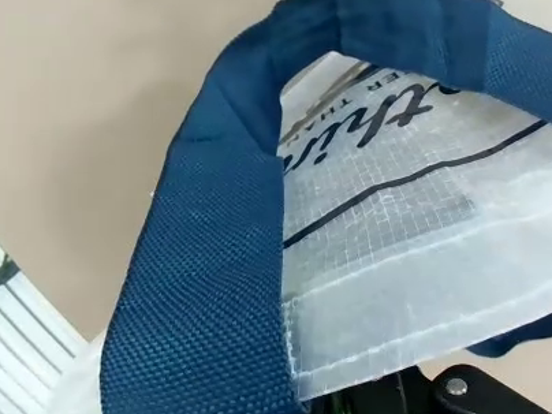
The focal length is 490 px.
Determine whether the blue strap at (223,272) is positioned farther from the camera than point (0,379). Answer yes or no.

no

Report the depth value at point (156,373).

~7.8 cm

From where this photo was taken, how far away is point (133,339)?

~8.2 cm

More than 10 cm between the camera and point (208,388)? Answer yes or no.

no

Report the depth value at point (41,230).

~32.3 cm

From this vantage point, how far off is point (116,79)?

~30.5 cm

